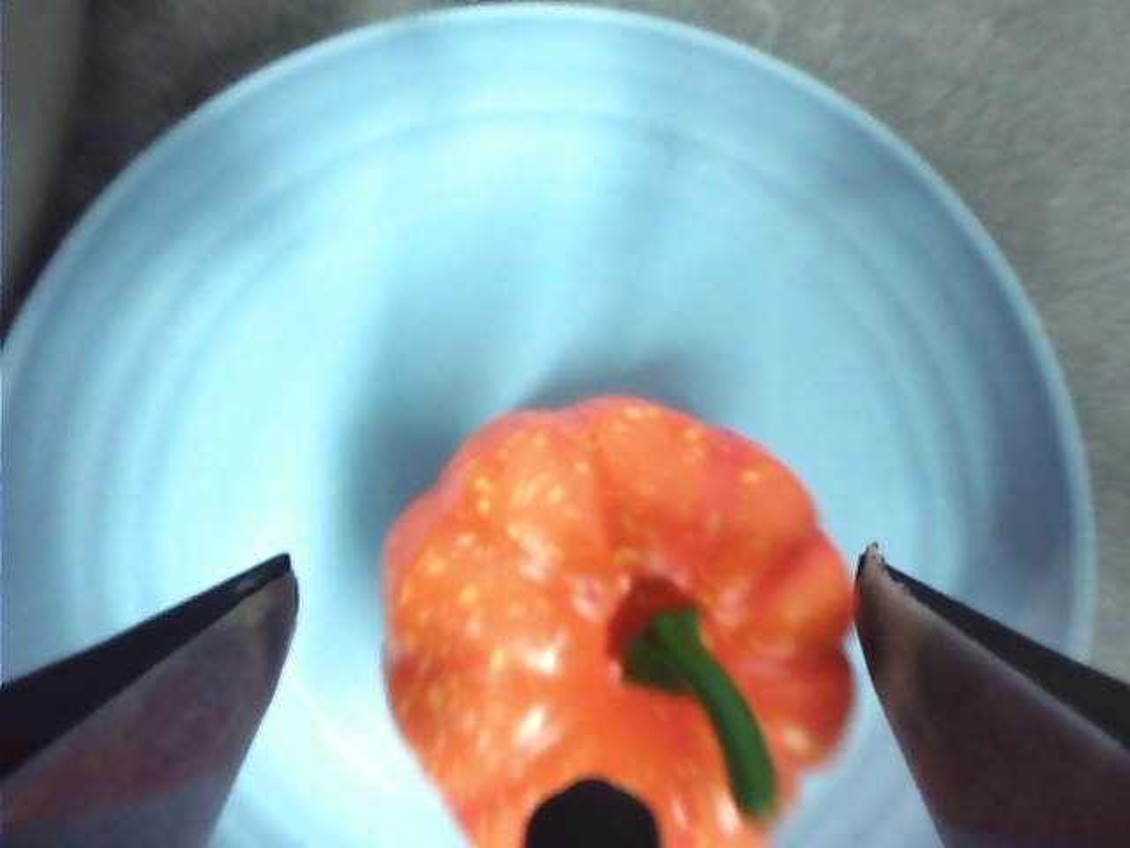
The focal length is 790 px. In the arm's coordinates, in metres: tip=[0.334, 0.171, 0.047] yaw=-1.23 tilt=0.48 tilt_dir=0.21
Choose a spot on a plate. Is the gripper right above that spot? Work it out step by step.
Plate: pixel (449, 219)
Going straight down, the gripper lands at: (578, 575)
Gap right in the picture ≈ -0.026 m
Gap up in the picture ≈ 0.071 m
Picture right, in the arm's axes = (cos(yaw), sin(yaw)) = (cos(-1.23), sin(-1.23)) = (0.334, -0.942)
Picture up, in the arm's axes = (-sin(yaw), cos(yaw)) = (0.942, 0.334)
Move = gap right × picture right + gap up × picture up = -0.026 × (0.334, -0.942) + 0.071 × (0.942, 0.334) = (0.058, 0.048) m
New position = tip + move = (0.334, 0.171) + (0.058, 0.048) = (0.392, 0.219) m
Length of the move = √(0.058² + 0.048²) = 0.075 m
Lined up (within 0.02 m)? 0.075 ≥ 0.02, so no
